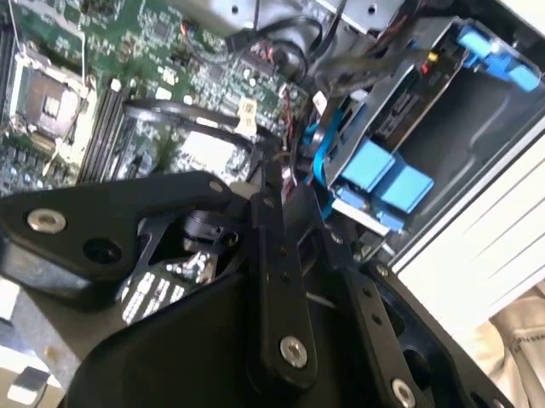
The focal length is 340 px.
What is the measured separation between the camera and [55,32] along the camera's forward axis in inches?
11.87

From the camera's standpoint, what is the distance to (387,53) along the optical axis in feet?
0.740

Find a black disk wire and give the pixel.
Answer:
(200,127)

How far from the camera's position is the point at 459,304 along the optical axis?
45.8cm

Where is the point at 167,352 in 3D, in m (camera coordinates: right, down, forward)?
(-0.019, 0.027, 0.060)

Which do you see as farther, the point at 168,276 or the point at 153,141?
the point at 168,276

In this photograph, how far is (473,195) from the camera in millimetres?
196

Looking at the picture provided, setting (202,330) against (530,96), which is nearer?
(202,330)

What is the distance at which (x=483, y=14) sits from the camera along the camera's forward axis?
0.547ft

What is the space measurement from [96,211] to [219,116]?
147mm

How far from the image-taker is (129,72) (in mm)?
315

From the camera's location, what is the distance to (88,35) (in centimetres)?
30.2

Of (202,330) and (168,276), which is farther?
(168,276)

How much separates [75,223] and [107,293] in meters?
0.016

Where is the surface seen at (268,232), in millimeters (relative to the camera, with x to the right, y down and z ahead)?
(-1, 8, 97)

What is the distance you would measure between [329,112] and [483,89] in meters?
0.112

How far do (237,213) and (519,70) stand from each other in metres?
0.163

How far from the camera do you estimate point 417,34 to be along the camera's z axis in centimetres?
20.0
